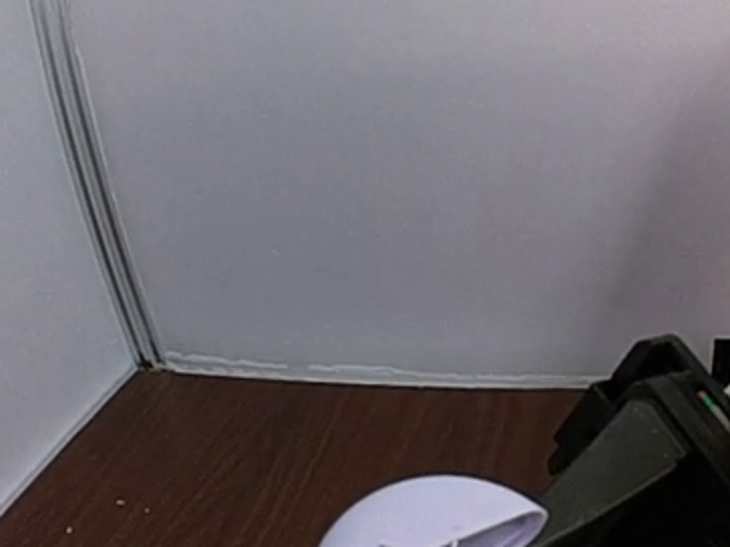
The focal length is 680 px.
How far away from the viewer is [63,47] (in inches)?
28.73

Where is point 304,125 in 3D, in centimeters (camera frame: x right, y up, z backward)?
(-6.4, 15.1, -68.5)

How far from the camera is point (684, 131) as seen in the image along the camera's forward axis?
558mm

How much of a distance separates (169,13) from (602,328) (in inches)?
22.49

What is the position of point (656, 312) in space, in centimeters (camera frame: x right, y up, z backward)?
(29.4, -4.2, -64.3)

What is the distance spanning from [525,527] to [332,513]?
0.469 meters

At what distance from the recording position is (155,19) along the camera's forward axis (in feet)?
2.261

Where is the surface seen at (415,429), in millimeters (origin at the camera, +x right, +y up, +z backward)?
(46, -149, -637)

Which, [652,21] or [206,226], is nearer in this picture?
[652,21]

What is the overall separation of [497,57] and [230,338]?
47.9 cm

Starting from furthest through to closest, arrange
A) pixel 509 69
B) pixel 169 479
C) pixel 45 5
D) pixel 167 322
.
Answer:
pixel 167 322 → pixel 45 5 → pixel 169 479 → pixel 509 69

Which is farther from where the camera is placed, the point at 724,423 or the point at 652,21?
the point at 652,21

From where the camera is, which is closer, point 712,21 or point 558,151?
point 712,21

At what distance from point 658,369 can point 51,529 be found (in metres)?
0.607

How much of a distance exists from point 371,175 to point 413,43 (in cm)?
14.3

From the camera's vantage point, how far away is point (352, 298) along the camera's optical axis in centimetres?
75.7

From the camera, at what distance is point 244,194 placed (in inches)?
29.36

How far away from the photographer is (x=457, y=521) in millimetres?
109

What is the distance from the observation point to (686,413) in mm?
150

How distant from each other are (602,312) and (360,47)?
36.0cm

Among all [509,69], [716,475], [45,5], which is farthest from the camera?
[45,5]

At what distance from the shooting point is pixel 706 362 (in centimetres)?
64.3

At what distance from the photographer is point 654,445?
0.145 meters
